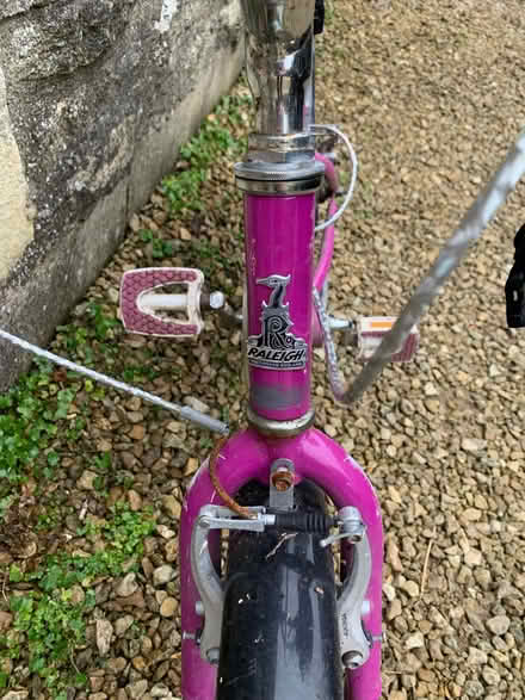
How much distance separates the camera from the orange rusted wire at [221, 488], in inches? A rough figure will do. 28 inches or so.
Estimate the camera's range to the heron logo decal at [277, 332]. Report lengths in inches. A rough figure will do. The depth is 28 inches.
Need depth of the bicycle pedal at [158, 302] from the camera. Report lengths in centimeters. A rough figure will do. The depth is 102 centimeters.
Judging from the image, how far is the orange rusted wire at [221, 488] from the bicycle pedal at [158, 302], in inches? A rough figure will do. It's about 14 inches.
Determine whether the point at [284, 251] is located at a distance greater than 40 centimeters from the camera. Yes.
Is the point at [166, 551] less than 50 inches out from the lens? Yes.
